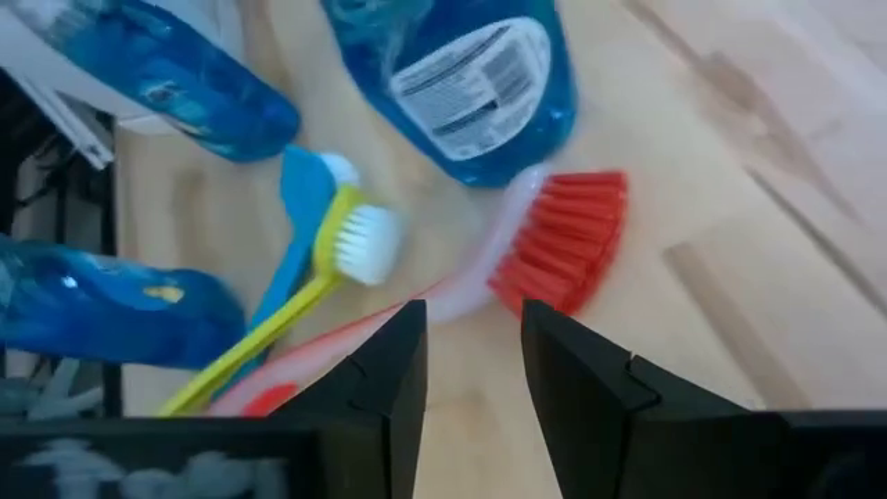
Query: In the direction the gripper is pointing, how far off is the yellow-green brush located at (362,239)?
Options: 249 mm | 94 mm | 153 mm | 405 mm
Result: 94 mm
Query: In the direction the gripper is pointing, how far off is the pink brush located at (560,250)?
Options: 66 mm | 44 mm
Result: 66 mm
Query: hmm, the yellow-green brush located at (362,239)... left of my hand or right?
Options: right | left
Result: left
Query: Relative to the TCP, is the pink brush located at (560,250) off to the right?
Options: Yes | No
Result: Yes
